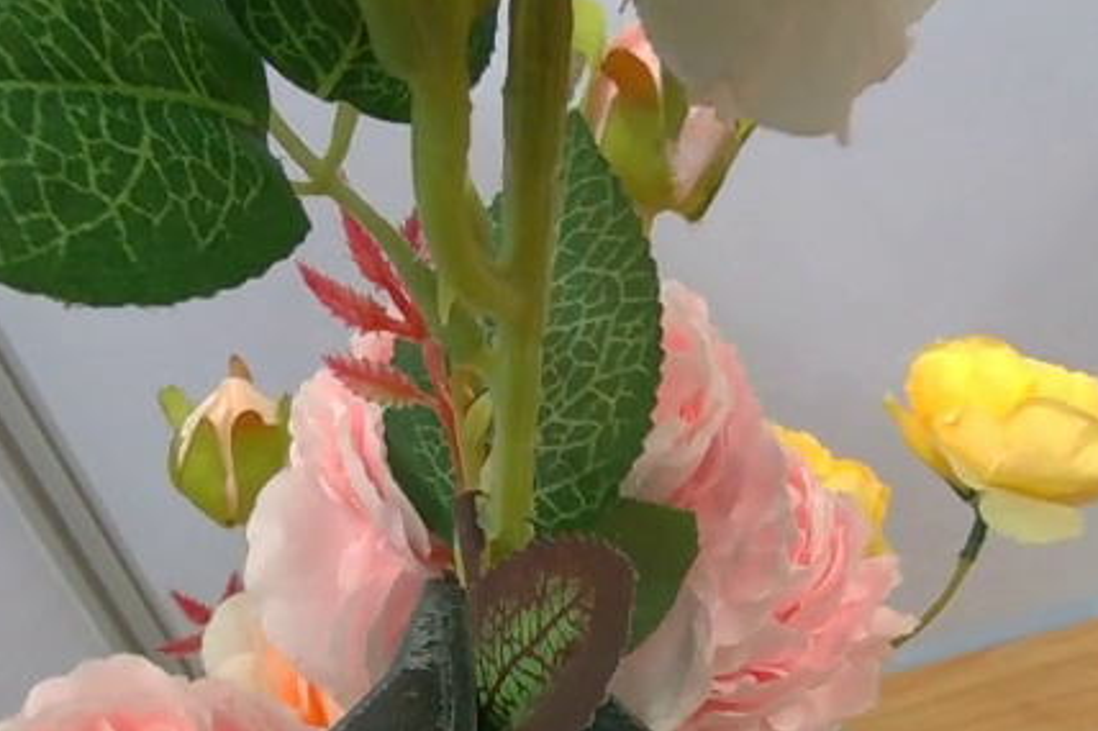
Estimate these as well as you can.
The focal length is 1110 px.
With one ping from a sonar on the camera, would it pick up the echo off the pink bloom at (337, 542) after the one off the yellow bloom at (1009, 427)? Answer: no
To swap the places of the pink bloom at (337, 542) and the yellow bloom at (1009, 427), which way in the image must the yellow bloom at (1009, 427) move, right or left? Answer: left
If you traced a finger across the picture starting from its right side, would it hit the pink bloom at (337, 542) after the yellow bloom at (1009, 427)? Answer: yes
